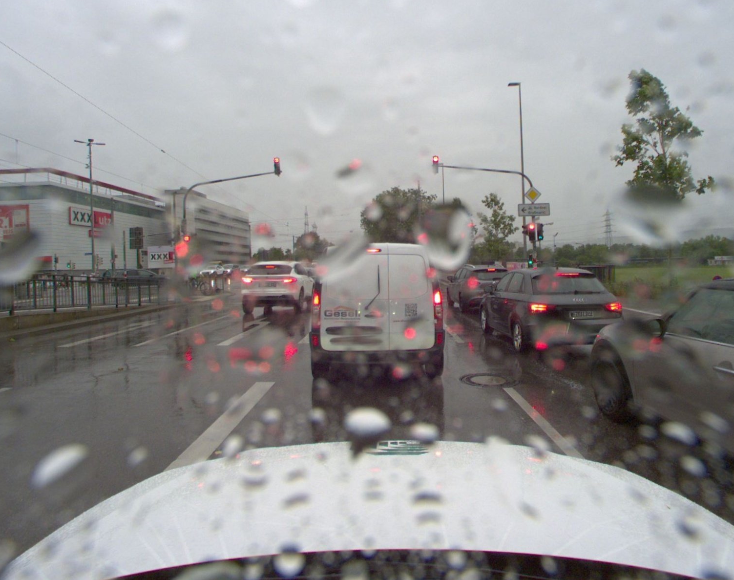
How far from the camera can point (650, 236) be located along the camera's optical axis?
20.9 m

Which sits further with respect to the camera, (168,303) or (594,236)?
(594,236)

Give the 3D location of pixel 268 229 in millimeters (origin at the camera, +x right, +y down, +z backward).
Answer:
(-2926, -1835, -14418)

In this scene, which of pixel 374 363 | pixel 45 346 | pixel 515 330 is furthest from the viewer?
pixel 45 346

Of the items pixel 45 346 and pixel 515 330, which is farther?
pixel 45 346

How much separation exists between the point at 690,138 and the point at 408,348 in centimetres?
1552

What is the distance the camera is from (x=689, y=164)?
14.6 metres

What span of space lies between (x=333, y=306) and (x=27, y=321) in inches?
362

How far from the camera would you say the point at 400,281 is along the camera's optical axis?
19.4ft

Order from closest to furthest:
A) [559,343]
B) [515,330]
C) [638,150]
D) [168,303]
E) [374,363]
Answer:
[374,363]
[559,343]
[515,330]
[638,150]
[168,303]

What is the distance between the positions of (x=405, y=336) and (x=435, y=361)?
488 millimetres

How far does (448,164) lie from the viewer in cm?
2301

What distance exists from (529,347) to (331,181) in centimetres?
403

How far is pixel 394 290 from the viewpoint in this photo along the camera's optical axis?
5.90 meters

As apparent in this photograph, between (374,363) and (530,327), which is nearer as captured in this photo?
(374,363)

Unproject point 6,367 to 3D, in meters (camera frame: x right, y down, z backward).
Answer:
(-7.96, 1.67, -10.93)

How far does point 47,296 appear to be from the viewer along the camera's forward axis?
12.2 m

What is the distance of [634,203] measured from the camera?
17297 mm

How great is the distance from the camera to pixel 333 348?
592cm

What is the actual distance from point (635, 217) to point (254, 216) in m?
13.6

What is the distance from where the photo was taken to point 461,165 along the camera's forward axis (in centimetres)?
2297

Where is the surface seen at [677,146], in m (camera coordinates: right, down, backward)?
(10.98, -4.97, -15.99)

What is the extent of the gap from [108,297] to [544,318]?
43.3ft
